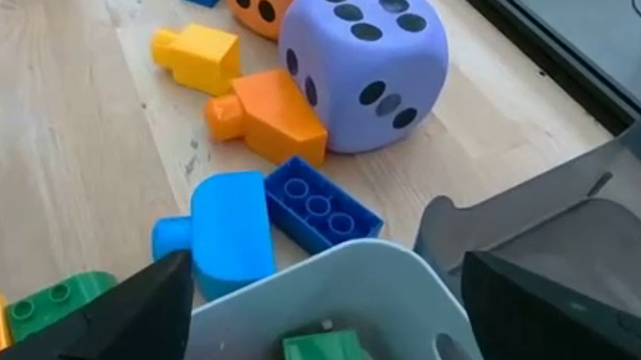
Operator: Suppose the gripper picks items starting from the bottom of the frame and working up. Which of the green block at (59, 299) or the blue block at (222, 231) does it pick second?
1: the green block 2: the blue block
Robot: 2
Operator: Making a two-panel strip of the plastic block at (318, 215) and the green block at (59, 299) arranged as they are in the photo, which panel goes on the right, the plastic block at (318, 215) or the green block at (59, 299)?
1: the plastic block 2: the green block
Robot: 1
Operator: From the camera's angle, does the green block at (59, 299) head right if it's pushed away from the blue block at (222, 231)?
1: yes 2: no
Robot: 2
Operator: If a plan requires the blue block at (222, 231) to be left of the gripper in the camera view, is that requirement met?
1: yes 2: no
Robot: 1
